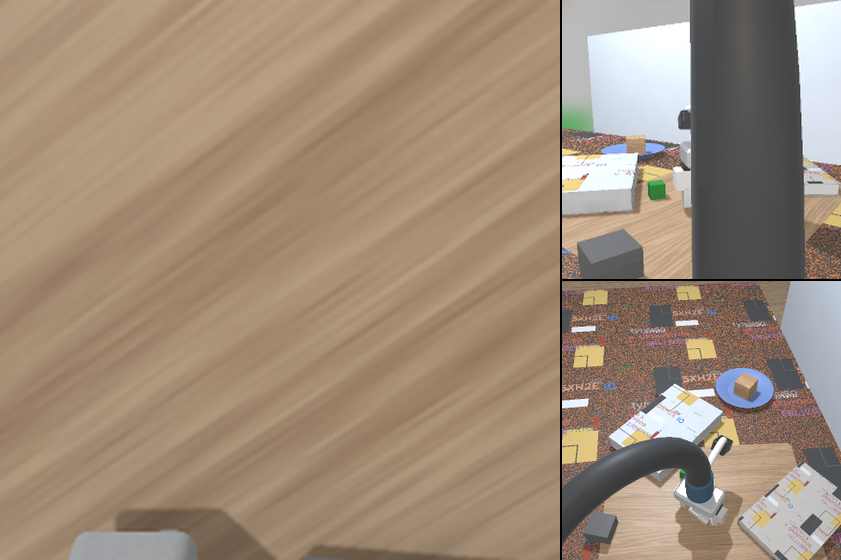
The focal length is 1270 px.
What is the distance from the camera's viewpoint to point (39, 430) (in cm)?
13.5

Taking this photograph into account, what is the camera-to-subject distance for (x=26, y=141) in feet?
0.39

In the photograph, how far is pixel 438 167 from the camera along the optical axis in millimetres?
117

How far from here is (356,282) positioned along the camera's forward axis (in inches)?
4.87

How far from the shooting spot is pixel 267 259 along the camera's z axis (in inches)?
4.85
